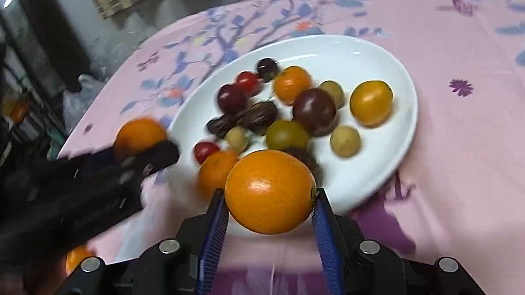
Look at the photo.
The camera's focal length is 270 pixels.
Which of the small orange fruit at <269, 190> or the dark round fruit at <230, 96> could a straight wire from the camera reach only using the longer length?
the dark round fruit
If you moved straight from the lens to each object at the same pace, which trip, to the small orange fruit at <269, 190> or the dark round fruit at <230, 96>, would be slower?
the dark round fruit
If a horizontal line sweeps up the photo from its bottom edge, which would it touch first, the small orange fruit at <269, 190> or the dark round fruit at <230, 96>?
the small orange fruit
